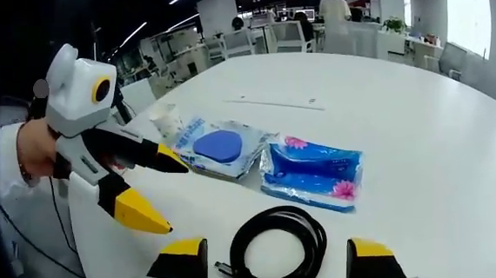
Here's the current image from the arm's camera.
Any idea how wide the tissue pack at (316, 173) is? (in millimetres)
137mm.
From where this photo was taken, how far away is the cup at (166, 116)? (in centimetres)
32.0cm.
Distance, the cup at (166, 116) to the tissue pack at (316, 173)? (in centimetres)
30.3cm.
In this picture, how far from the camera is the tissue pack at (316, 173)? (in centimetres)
24.5cm.
